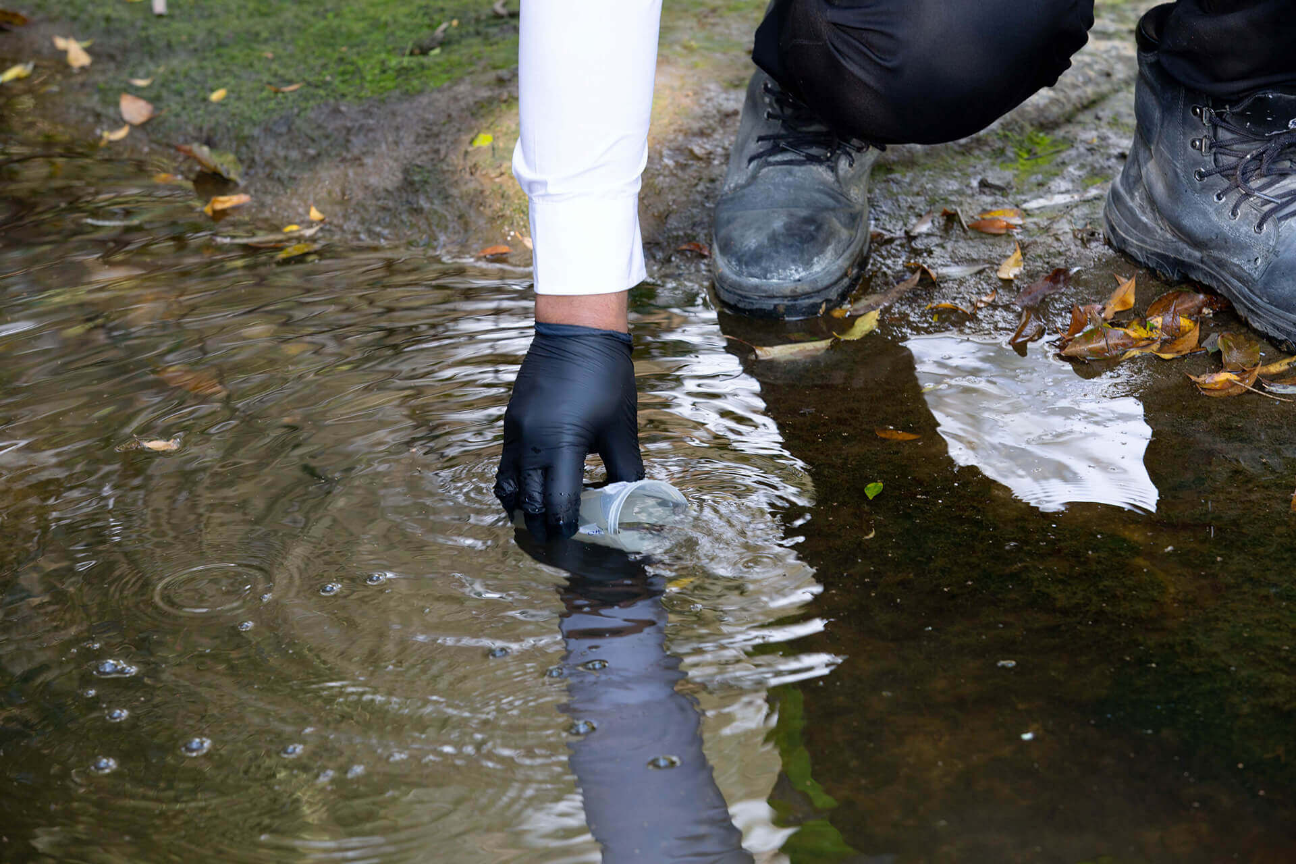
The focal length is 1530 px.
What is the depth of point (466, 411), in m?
1.218
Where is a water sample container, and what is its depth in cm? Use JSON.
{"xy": [626, 513], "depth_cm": 103.9}
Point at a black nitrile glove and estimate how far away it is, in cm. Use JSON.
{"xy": [568, 425], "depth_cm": 101.9}
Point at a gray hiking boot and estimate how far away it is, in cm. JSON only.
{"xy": [790, 211], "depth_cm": 139.5}
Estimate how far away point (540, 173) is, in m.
1.026
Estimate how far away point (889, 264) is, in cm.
147.0
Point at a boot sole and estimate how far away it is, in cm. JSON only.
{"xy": [786, 304], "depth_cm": 138.2}
